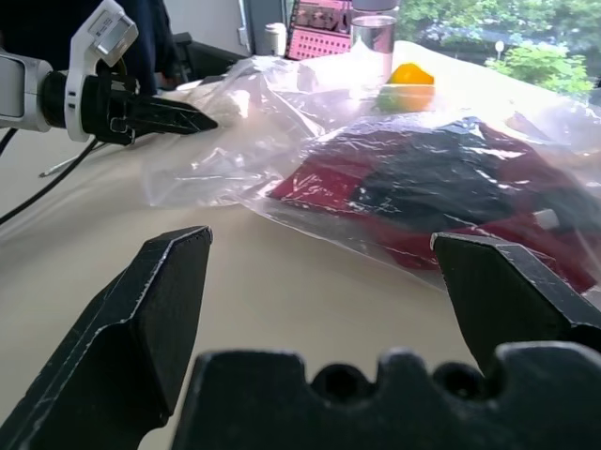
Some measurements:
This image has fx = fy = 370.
Could you estimate how far the surface at (500, 307) is from the camera in cm? Reply in plain English.
Its depth is about 7.2 cm.
How far from the camera would you say the bagged cap near (440, 187) is in cm? Reply in plain English.
About 23.7 cm from the camera.
Depth-wise, which is further back, the surface at (392, 51) or the surface at (473, 279)? Reply in plain English.
The surface at (392, 51), by depth.
